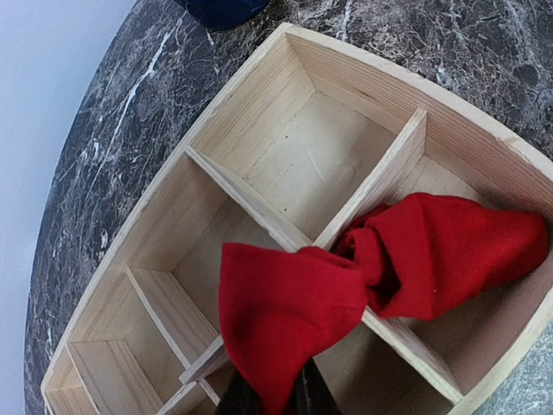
distance from camera to the point at (485,94)? Use a full sentence.
Along the camera's viewing axis, the point at (485,94) is 125 millimeters out.
What is the distance between the camera and the point at (141,355)? Use a full sentence.
The distance from the camera to the point at (141,355) is 182 millimeters.
checking depth order, the point at (457,43) or the point at (448,267) nearer the camera? Use a full sentence.
Between the point at (448,267) and the point at (457,43), the nearer to the camera turns out to be the point at (448,267).
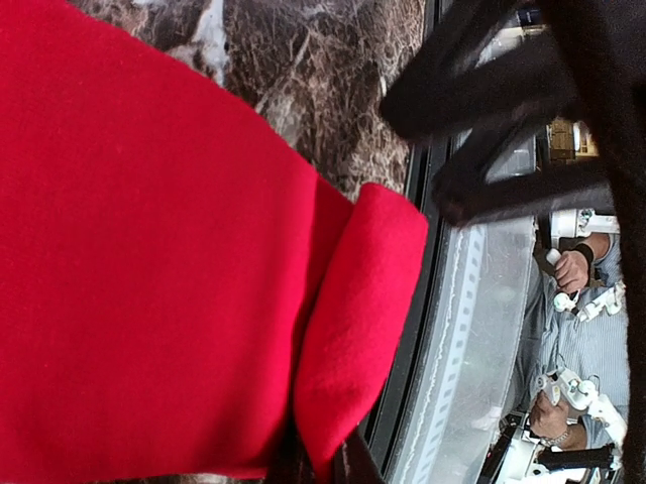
distance from camera to the point at (453,392)? Use a full sentence.
Along the camera's viewing axis, the point at (453,392) is 209 millimeters out.
What is the distance between the camera and the point at (552,312)? Use a full sentence.
The distance from the camera to the point at (552,312) is 754 millimeters.
checking depth order, the point at (552,106) or the point at (229,284) nearer the camera? Use a full sentence.
Between the point at (229,284) and the point at (552,106), the nearer to the camera turns out to be the point at (552,106).
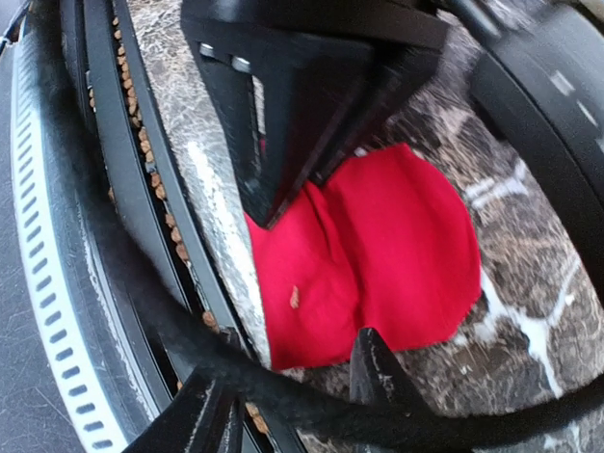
distance from camera to the point at (532,197)? Use a full sentence.
Along the camera's viewing axis, the point at (532,197) is 123 millimeters out.
What is the distance between the camera and the point at (185,200)? Use a full sentence.
The distance from the camera to the point at (185,200) is 147 millimeters.
checking depth order, the point at (30,240) or the point at (512,374) nearer the camera? Use a full sentence.
Between the point at (512,374) and the point at (30,240), the nearer to the camera turns out to be the point at (512,374).
